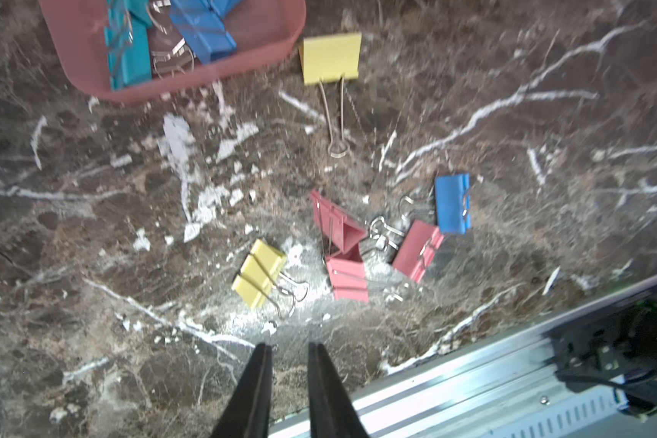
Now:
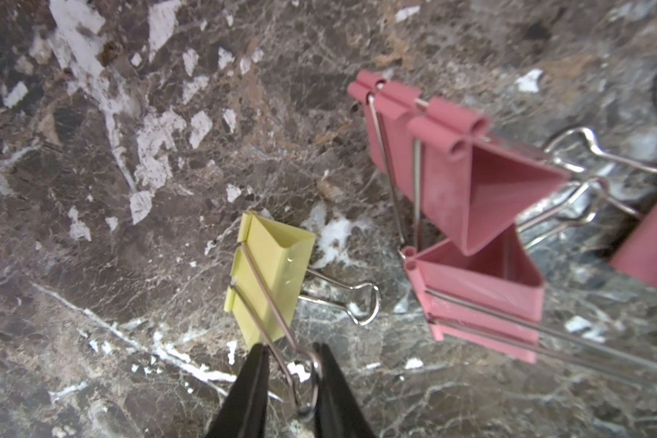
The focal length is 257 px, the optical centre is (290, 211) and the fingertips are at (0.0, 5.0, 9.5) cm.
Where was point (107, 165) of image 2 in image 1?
[175, 207]
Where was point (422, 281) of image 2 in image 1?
[331, 267]
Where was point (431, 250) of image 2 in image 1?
[334, 255]
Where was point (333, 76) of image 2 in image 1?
[300, 185]
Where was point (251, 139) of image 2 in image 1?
[261, 205]
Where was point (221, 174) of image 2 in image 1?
[244, 219]
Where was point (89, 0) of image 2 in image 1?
[189, 130]
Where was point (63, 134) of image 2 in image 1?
[149, 187]
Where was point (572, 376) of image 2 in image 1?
[385, 315]
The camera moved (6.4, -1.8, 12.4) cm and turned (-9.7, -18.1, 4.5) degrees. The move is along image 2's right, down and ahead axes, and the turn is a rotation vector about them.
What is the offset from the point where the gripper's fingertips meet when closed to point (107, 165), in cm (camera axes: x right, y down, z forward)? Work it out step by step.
Match in image 1: (175, 207)
Lens distortion: small
Without the rotation = (175, 207) rotated by (9.7, 18.1, -4.5) degrees = (261, 170)
Shift in x = 261 - 107 = 154 px
Pixels from centre = 261 - 290 = -29 px
Depth = (focal length * move right - pixels from centre * move ahead) / shift = (257 * 6.4 - (-29) * 12.4) / 154 = (1644.8 - (-359.6)) / 154 = 2004.4 / 154 = 13.0 cm
Right of the camera = (x - centre x) * depth / focal length = (107 - 290) * 13.0 / 257 = -9.3 cm
Down from the camera = (y - centre y) * depth / focal length = (165 - 211) * 13.0 / 257 = -2.3 cm
Offset = (right, down, depth) - fingertips = (-9.3, -2.3, 13.0) - (0.0, 5.0, 9.5) = (-9.3, -7.3, 3.5) cm
Is that point where the fingertips would close? no
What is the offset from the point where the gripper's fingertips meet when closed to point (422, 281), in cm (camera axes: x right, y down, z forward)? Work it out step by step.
Match in image 1: (331, 267)
Lens distortion: small
Without the rotation = (331, 267) rotated by (9.7, 18.1, -4.5) degrees = (423, 219)
Shift in y = 219 - 281 = -62 px
Pixels from centre = 219 - 211 = 8 px
Depth = (focal length * move down - pixels from centre * move ahead) / shift = (257 * (-1.8) - 8 * 12.4) / (-62) = (-462.6 - 99.2) / (-62) = -561.8 / (-62) = 9.1 cm
Right of the camera: about 4.7 cm
Down from the camera: about 2.3 cm
Offset = (right, down, depth) - fingertips = (4.7, 2.3, 9.1) - (0.0, 5.0, 9.5) = (4.7, -2.7, -0.4) cm
Is that point where the fingertips would close? no
